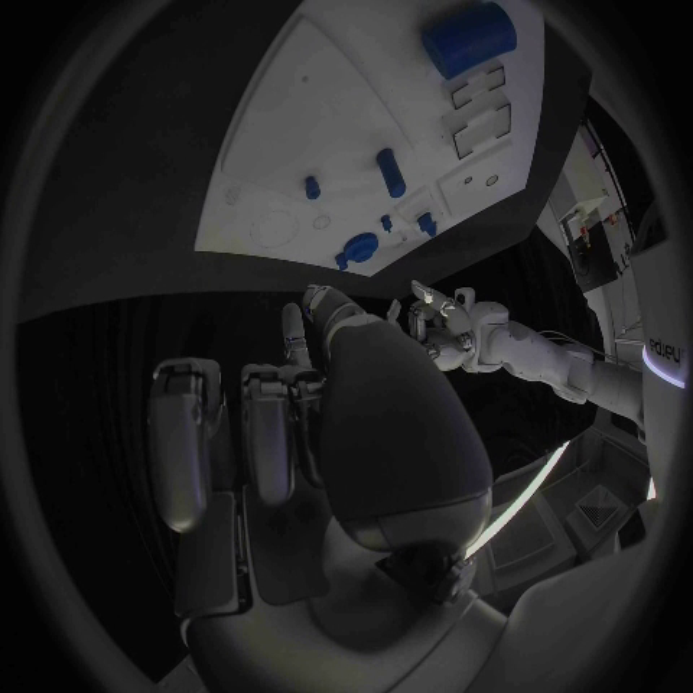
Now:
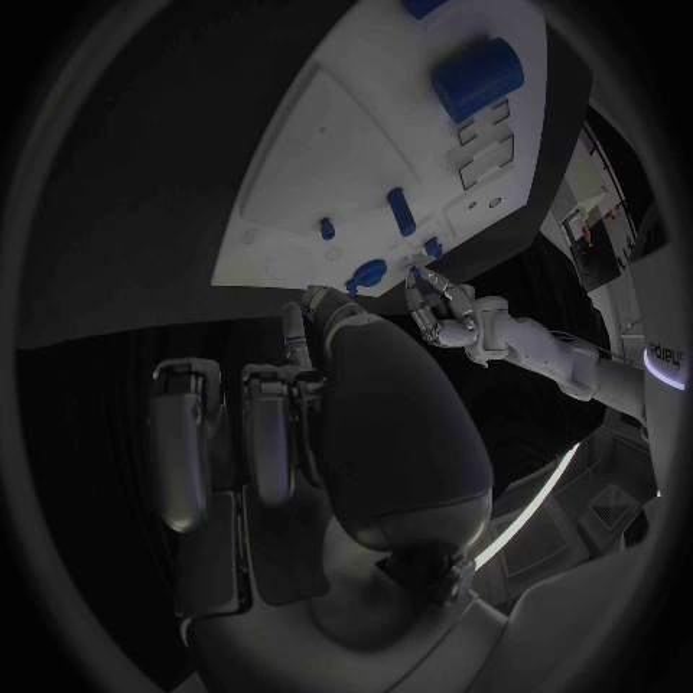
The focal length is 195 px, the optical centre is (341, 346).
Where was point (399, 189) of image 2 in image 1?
[389, 150]
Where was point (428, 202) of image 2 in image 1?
[421, 172]
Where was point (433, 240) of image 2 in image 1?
[427, 215]
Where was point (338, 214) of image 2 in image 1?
[324, 172]
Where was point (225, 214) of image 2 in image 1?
[208, 172]
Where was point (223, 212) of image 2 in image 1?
[205, 170]
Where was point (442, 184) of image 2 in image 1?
[436, 152]
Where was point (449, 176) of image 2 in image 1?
[443, 145]
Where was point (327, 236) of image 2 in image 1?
[311, 194]
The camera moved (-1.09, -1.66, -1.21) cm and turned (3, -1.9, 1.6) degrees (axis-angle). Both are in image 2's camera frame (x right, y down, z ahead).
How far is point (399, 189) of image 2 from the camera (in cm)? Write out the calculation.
Same point in image 1: (389, 150)
Lens distortion: too large to triangulate
Depth ≈ 15.7 cm
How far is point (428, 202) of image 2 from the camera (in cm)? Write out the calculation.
Same point in image 1: (421, 172)
Lens distortion: too large to triangulate
Depth ≈ 20.4 cm
